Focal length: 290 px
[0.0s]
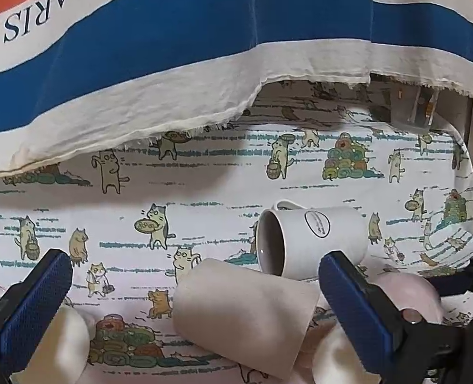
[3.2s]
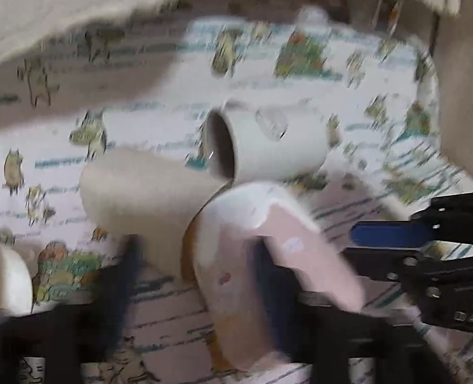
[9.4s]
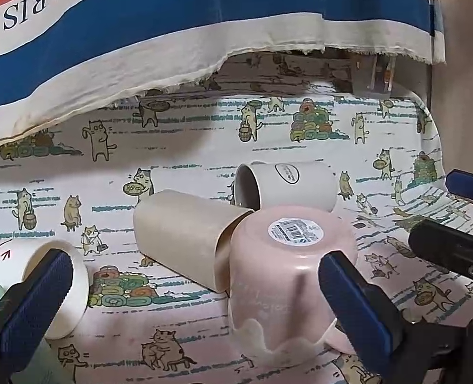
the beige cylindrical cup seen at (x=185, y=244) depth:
23.8 cm
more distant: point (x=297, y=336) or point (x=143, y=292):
Point (x=143, y=292)
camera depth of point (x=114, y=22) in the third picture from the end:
16.5 cm
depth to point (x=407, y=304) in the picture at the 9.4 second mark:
22.2 cm
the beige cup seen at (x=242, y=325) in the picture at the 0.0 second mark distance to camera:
18.7 cm
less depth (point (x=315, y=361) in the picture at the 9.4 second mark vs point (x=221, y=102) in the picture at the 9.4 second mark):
Point (x=315, y=361) in the picture at the 9.4 second mark
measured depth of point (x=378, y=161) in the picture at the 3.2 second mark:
40.3 cm
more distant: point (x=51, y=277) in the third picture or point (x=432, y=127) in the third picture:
Point (x=432, y=127) in the third picture
